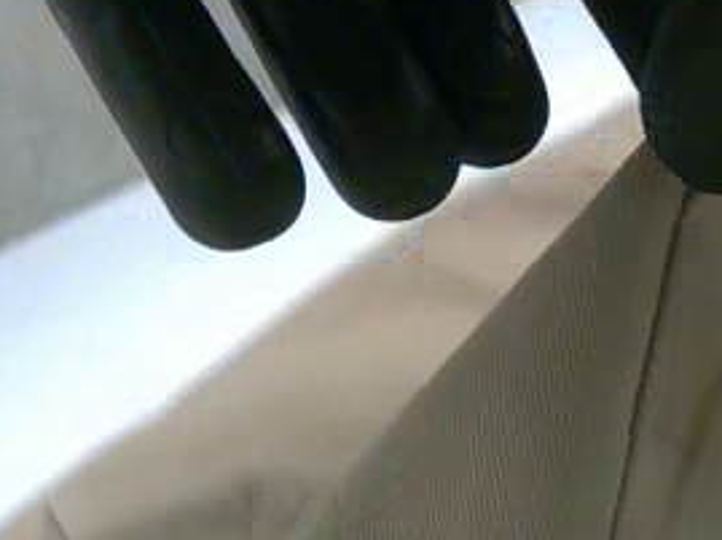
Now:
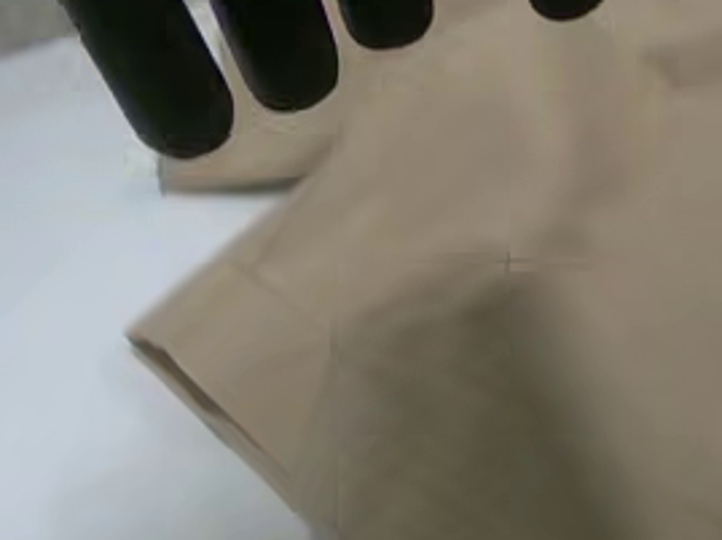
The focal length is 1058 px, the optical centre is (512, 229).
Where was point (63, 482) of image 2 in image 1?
out of view
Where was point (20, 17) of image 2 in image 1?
out of view
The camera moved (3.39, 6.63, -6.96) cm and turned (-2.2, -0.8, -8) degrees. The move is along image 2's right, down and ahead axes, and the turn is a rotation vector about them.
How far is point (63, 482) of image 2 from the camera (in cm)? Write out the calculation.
Match in image 1: out of view, so can't triangulate
Depth by eye ≈ 28.0 cm
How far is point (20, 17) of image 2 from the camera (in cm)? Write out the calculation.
Match in image 1: out of view, so can't triangulate
Depth by eye ≈ 72.6 cm
